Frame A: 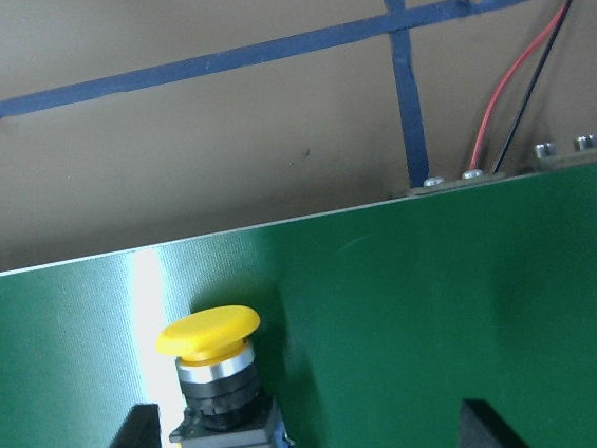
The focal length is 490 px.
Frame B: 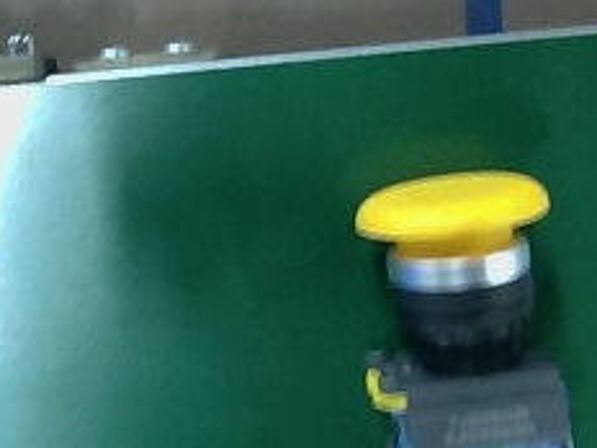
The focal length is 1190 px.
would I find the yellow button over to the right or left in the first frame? left
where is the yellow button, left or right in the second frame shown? right
